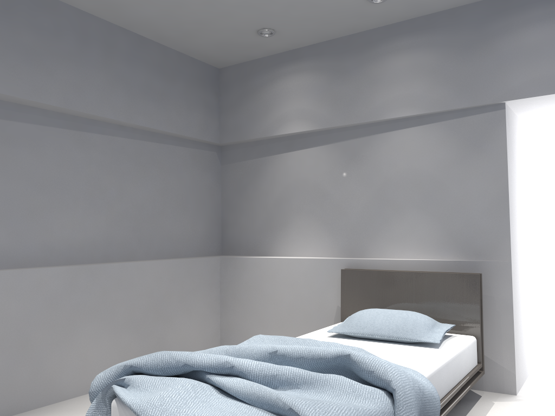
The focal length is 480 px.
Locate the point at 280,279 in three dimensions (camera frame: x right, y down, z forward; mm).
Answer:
(26, 617, 4130)

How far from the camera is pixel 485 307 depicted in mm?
3347

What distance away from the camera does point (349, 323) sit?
3153 millimetres

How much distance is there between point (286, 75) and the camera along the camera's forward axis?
4318 millimetres

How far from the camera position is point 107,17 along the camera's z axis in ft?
11.9

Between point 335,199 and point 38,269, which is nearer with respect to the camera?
point 38,269

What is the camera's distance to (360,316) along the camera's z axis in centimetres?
317

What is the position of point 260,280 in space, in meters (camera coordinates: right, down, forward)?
(-0.15, 0.64, 4.22)

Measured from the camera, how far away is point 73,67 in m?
3.42

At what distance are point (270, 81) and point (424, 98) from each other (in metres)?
1.45

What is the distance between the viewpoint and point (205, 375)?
6.70ft

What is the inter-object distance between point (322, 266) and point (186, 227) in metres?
1.33

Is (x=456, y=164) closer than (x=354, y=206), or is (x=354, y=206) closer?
(x=456, y=164)

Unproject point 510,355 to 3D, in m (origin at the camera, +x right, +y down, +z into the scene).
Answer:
(1.58, 1.00, 3.26)

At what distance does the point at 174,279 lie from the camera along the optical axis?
4.02 m

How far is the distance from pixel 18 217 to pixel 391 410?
8.68 ft

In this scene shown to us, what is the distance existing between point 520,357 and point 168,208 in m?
3.00

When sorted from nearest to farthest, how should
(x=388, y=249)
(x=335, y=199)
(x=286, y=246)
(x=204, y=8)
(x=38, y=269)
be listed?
(x=38, y=269) → (x=204, y=8) → (x=388, y=249) → (x=335, y=199) → (x=286, y=246)

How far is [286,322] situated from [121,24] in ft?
9.03

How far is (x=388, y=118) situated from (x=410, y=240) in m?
0.97

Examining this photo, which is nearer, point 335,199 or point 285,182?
point 335,199

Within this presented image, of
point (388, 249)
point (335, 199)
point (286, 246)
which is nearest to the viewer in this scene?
point (388, 249)

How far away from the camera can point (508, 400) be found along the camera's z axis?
3.15m
